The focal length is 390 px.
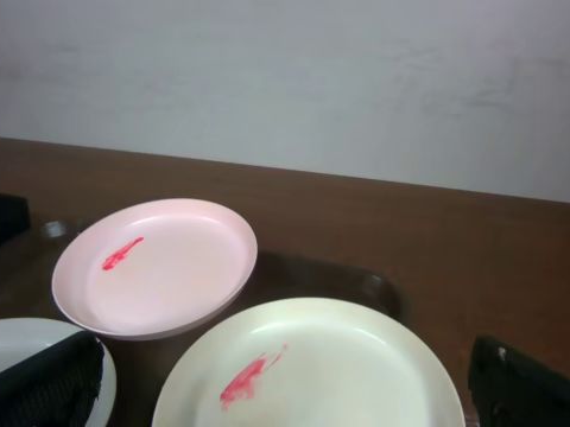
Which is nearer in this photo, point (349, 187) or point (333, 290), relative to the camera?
point (333, 290)

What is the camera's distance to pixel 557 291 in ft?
1.275

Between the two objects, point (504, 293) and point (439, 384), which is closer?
point (439, 384)

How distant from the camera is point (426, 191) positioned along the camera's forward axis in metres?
0.586

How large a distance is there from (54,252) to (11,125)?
0.479m

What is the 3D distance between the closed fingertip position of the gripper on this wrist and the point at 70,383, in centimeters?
4.7

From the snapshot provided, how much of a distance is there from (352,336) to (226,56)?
46.3 cm

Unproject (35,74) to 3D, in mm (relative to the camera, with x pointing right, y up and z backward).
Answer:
(-445, 249, -676)

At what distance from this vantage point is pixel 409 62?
536 mm

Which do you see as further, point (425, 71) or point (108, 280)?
point (425, 71)

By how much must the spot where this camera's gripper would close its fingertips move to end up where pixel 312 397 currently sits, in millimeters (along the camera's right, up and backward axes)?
(20, -96, -176)

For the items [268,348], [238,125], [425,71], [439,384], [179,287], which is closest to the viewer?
[439,384]

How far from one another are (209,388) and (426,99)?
1.571 feet

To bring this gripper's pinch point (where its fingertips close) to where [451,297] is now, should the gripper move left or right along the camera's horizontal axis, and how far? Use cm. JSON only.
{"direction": "right", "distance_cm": 16.4}

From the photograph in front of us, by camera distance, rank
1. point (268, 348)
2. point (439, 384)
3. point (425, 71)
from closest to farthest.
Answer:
1. point (439, 384)
2. point (268, 348)
3. point (425, 71)

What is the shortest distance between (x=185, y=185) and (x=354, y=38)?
323 mm

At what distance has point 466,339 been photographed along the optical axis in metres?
0.328

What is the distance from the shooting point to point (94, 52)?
2.076 feet

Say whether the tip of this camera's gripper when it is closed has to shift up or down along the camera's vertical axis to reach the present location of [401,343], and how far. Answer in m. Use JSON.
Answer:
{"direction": "down", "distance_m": 0.065}

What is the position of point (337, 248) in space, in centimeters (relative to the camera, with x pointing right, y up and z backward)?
(6.1, -4.0, -44.5)

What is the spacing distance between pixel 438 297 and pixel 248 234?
0.197 meters

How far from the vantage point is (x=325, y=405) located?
10.52 inches

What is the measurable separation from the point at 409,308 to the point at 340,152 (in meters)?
0.322

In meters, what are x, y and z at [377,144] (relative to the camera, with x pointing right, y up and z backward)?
(0.143, 0.108, -0.601)

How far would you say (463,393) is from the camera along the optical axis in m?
0.283

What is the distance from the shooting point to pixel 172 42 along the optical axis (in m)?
0.596

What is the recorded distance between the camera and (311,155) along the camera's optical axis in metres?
0.635
